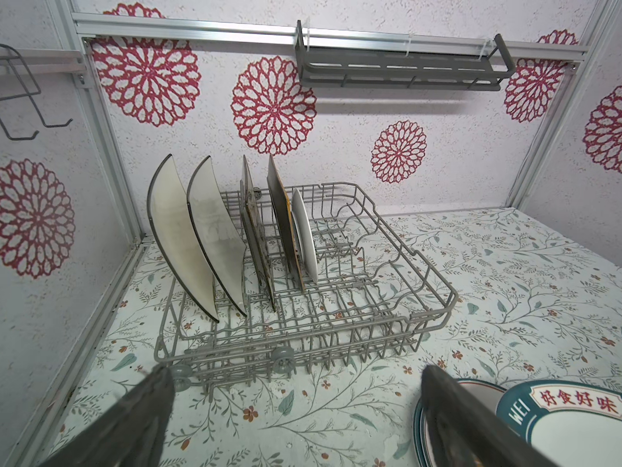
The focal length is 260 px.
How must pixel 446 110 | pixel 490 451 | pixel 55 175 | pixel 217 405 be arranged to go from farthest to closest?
pixel 446 110 → pixel 55 175 → pixel 217 405 → pixel 490 451

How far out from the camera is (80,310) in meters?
0.475

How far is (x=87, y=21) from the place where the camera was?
1.505ft

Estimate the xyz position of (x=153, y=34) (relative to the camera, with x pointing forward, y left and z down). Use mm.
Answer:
(492, 308, -364)

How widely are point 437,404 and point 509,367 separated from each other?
0.456 metres

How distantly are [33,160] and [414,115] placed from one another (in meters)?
0.818

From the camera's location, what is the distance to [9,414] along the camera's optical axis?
32.8 centimetres

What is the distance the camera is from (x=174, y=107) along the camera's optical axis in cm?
57.9

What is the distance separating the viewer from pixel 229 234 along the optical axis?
20.37 inches

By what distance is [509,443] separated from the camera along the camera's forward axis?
61mm

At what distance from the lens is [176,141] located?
61.6 centimetres

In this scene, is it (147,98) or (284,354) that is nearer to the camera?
(284,354)

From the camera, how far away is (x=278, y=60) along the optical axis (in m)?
0.585

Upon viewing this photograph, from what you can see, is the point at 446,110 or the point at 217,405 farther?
the point at 446,110

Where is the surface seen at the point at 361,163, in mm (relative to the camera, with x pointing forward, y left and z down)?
(759, -142, -190)

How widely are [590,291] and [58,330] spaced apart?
3.370ft

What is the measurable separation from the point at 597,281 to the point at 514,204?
1.261 ft

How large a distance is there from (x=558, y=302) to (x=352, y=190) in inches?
20.26

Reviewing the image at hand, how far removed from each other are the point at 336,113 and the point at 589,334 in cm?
65.5

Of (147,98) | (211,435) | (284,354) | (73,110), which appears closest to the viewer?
(211,435)

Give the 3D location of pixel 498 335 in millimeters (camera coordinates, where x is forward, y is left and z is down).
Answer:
(469, -325, 166)

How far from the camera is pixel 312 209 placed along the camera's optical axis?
76.9cm
